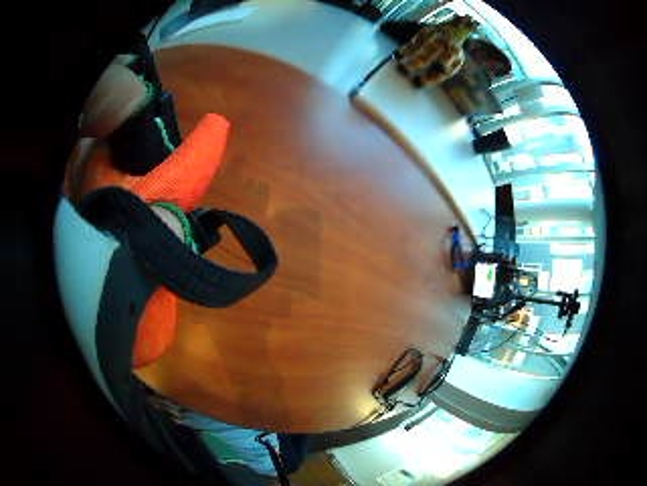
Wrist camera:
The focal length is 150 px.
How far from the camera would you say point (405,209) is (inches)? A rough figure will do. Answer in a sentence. From the lens, point (405,209) is about 10 in away.
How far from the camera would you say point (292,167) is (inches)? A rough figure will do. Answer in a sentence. From the lens, point (292,167) is about 7 in away.
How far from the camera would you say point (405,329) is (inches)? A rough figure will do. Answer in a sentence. From the lens, point (405,329) is about 10 in away.
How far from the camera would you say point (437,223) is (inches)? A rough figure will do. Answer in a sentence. From the lens, point (437,223) is about 11 in away.
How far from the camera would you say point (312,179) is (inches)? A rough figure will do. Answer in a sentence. From the lens, point (312,179) is about 7 in away.
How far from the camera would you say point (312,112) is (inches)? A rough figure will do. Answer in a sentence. From the lens, point (312,112) is about 7 in away.
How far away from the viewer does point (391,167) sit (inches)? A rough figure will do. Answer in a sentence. From where the picture was taken, point (391,167) is about 10 in away.
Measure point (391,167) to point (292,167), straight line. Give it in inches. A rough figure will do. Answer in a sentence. A straight line from point (391,167) to point (292,167) would be 7 in long.
